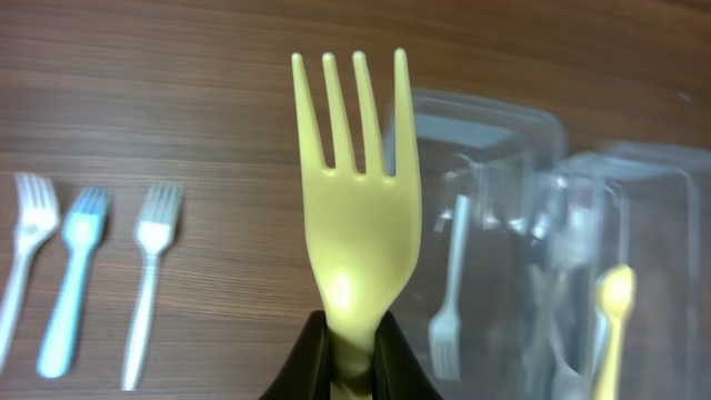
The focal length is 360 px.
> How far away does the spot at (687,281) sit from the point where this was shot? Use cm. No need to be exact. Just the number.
38
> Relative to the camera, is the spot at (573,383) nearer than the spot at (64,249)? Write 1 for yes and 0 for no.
0
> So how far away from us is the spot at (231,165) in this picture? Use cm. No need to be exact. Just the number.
33
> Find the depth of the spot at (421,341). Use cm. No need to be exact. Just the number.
34
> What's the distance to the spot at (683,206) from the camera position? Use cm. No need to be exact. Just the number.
39
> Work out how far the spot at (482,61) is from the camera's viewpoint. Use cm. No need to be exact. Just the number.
36
